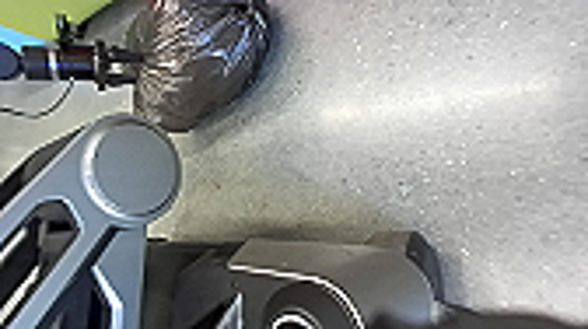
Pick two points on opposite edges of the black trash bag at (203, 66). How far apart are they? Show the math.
Actual span ≈ 21.2 cm
Edge pixels: (145, 66), (260, 66)
Apparent span = 260 - 145 = 115 px
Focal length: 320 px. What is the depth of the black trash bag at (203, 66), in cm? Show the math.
Distance = focal length * actual span / apparent span = 320 * 21.2 / 115 = 59.0 cm
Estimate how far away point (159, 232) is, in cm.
82.5
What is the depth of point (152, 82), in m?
0.592
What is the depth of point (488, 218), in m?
0.415
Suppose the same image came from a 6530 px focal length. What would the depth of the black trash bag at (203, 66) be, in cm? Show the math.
Distance = focal length * actual span / apparent span = 6530 * 21.2 / 115 = 1203.8 cm
